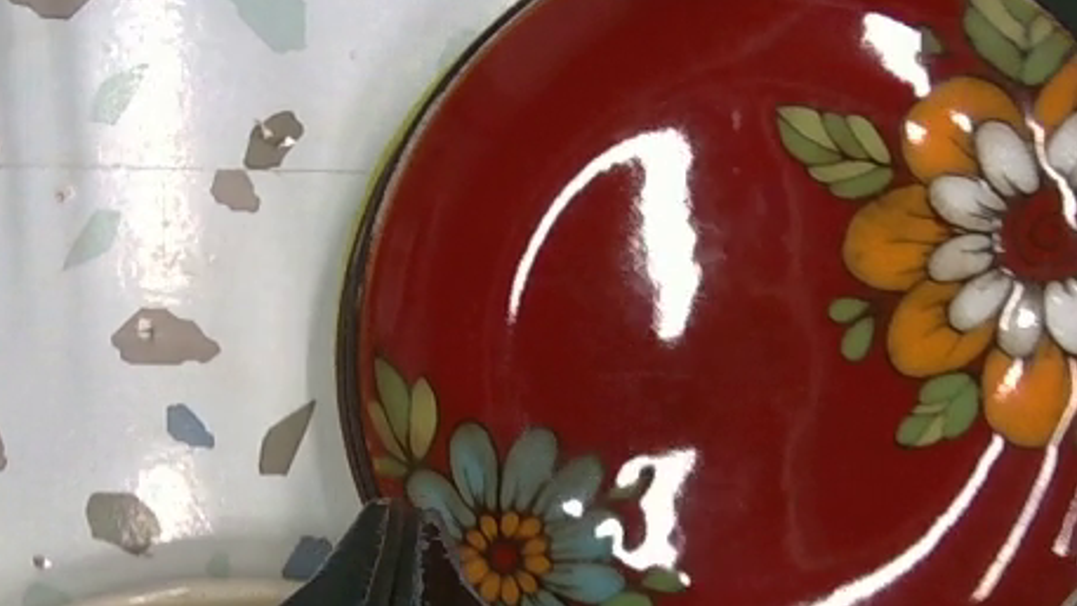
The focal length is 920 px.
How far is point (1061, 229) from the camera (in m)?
0.177
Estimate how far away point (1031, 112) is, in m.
0.174
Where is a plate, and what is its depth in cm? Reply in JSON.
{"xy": [762, 340], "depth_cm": 18.6}
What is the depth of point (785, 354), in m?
0.186
